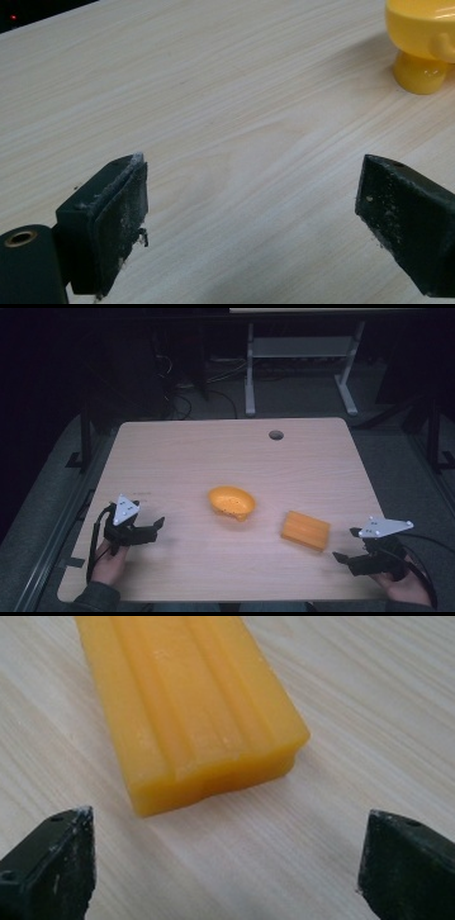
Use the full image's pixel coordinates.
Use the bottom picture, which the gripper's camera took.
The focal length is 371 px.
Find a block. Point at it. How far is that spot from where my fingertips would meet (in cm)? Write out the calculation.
Where the fingertips would meet: pixel (220, 822), depth ≈ 11.2 cm
Block: pixel (189, 691), depth ≈ 14.5 cm
Ahead = object depth − fingertip depth = 14.5 − 11.2 = 3.3 cm
Right of the fingertips ≈ -1.0 cm
Down from the fingertips ≈ -4.9 cm
Total distance = √(ahead² + right² + down²) = √(3.3² + (-1.0)² + (-4.9)²) = 6.0 cm
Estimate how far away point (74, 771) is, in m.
0.161
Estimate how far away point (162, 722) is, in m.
0.138
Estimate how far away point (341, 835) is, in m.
0.154
